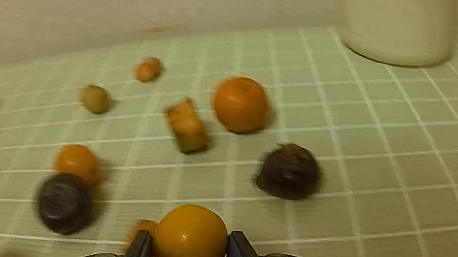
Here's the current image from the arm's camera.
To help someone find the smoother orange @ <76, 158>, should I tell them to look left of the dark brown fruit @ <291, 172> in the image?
Yes
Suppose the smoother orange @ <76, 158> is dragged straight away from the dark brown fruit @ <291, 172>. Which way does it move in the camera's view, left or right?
Left
